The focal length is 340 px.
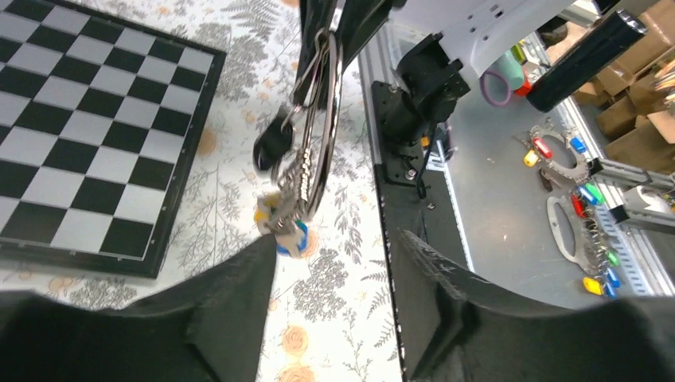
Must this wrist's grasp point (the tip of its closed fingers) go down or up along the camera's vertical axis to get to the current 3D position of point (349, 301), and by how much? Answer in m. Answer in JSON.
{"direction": "down", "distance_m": 0.099}

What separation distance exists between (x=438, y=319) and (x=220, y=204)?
1.110 feet

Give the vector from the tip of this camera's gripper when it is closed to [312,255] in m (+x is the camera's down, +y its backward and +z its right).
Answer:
(0.050, -0.240, -0.028)

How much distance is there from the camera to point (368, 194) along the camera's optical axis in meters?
0.462

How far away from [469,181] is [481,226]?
0.079 metres

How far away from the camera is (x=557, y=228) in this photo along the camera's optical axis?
57.3cm

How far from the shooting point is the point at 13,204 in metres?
0.289

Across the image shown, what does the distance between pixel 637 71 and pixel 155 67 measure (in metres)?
3.745

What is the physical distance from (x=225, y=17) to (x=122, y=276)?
417 millimetres

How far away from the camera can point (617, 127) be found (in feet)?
8.869

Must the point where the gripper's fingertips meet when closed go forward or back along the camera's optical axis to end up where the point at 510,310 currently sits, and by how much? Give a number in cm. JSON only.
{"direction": "back", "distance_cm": 8.5}

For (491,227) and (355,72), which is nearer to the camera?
(491,227)

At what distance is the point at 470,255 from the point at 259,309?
41.7cm

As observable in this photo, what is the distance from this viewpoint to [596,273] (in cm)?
54.9

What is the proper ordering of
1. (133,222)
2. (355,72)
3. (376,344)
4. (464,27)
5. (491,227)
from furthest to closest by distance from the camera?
(355,72) → (491,227) → (464,27) → (376,344) → (133,222)

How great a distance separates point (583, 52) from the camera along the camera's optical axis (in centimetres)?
65.0

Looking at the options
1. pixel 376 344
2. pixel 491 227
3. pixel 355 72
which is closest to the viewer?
pixel 376 344

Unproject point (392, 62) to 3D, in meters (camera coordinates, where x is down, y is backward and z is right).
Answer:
(-0.246, -0.635, 0.098)

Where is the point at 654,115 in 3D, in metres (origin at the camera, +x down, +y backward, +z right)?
(-0.543, -2.329, 2.170)

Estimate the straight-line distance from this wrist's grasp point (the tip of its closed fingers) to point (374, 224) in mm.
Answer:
298

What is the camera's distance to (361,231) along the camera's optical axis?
42.9cm

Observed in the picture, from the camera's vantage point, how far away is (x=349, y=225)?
42.7cm

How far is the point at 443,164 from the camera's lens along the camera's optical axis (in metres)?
0.545

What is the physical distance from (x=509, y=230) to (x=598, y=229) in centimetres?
21.8

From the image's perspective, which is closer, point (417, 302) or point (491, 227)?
point (417, 302)

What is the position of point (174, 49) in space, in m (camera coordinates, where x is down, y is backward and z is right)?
(-0.186, -0.435, -0.211)

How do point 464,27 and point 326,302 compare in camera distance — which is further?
point 464,27
